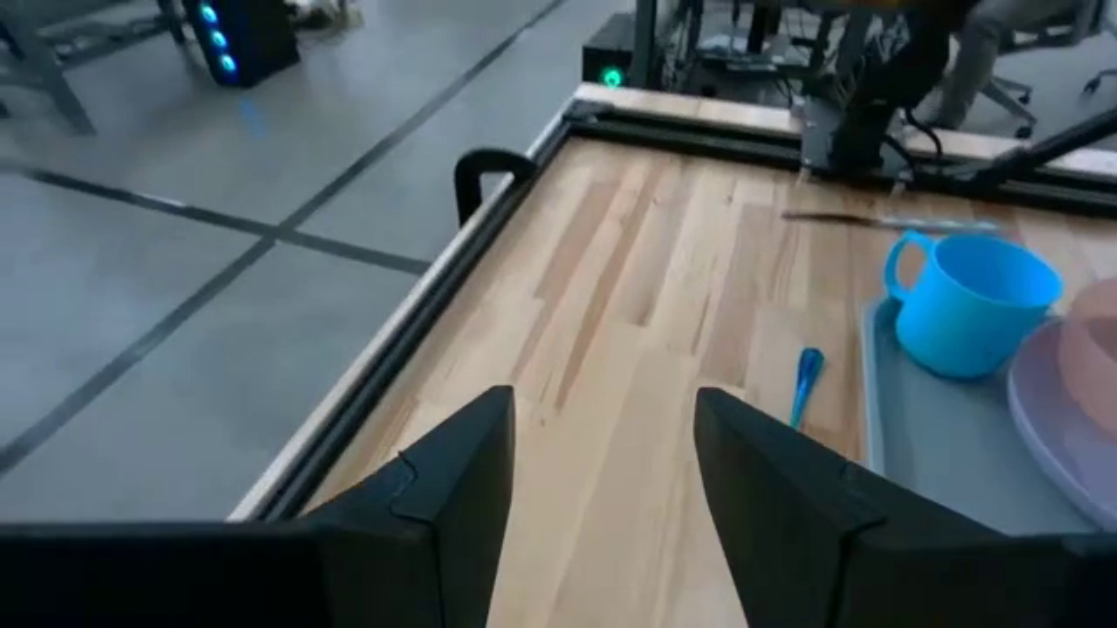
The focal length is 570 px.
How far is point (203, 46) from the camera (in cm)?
304.0
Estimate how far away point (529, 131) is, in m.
2.71
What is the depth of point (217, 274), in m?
1.91
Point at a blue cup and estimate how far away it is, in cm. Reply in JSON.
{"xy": [974, 304], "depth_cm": 40.6}
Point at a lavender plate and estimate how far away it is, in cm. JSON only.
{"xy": [1072, 445], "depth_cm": 41.5}
